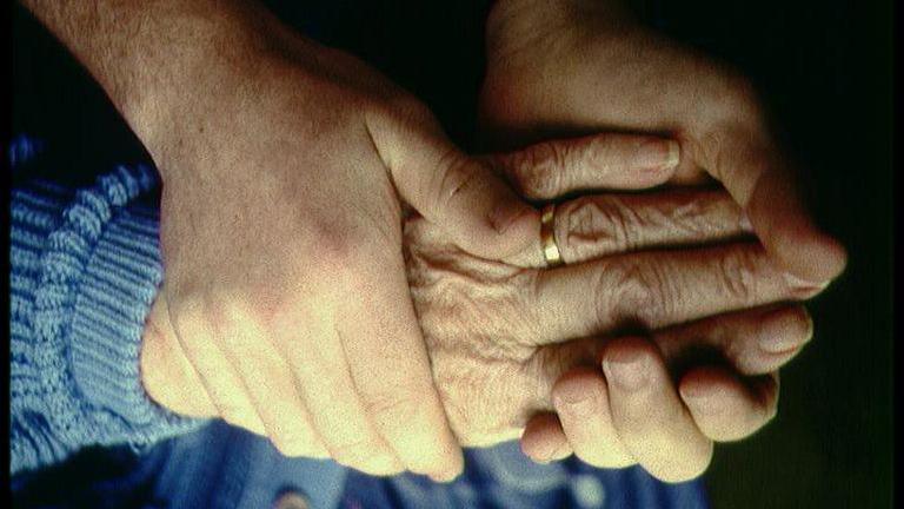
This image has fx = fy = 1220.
Where along the depth axis is the point at (x=337, y=306), counting from the camera (m)? Approximately 0.339 meters.
is the camera less than 0.2 meters away from the gold wedding ring at (x=550, y=237)
True or false? False.
Which one is closer to the lens, the point at (x=682, y=172) or the point at (x=845, y=200), in this image? The point at (x=682, y=172).
What's the z-distance of the ribbed knit cuff at (x=119, y=311) from the camera (m)? Approximately 0.382 meters.
Depth to the point at (x=224, y=357), please. In m, please. Approximately 0.354 meters.
